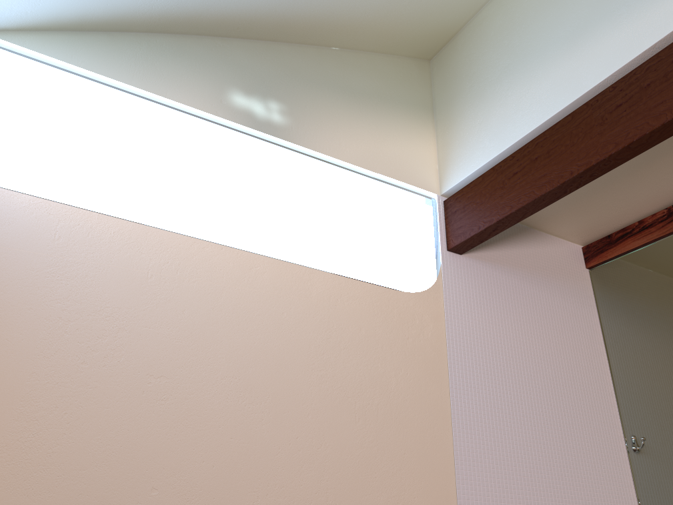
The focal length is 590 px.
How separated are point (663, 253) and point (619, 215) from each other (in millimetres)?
293

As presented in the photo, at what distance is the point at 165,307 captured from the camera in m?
1.98

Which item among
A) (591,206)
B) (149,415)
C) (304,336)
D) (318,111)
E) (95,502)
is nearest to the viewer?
(95,502)

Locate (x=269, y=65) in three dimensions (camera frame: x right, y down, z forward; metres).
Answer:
(-0.32, -0.88, 2.83)

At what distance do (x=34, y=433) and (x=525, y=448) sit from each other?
191cm

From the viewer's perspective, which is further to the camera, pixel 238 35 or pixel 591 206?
pixel 591 206

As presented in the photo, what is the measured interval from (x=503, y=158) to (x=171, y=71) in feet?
4.92

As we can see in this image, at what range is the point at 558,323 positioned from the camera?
2.99 metres

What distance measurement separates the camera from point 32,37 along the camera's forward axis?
224cm

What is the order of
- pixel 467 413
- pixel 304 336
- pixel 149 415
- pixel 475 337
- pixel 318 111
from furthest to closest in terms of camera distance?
pixel 318 111 > pixel 475 337 > pixel 467 413 > pixel 304 336 > pixel 149 415

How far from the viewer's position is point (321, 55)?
306 cm

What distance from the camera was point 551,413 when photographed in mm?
2679

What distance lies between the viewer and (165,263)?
81.0 inches

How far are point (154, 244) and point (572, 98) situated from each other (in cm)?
171

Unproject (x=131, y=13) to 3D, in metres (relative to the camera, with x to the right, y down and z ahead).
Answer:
(-0.82, -0.95, 2.40)

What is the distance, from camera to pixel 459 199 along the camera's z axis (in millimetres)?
2848

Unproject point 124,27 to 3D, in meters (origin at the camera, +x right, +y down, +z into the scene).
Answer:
(-0.87, -0.92, 2.45)

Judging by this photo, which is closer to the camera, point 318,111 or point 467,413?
point 467,413

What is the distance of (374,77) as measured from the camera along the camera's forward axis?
3191 mm

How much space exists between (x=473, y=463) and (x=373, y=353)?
600 millimetres

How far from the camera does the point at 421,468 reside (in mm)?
2216

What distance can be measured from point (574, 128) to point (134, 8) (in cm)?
180

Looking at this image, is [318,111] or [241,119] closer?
[241,119]
